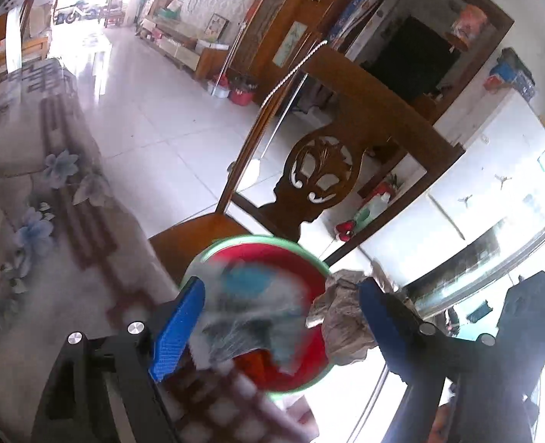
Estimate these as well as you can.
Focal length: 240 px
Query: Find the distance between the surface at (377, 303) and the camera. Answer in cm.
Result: 8.8cm
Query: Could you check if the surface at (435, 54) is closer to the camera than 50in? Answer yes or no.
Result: no
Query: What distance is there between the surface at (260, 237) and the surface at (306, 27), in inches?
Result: 81.9in
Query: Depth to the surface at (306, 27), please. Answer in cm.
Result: 152.4cm
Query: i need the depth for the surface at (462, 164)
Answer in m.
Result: 0.902m
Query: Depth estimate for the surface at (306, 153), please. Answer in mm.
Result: 520mm
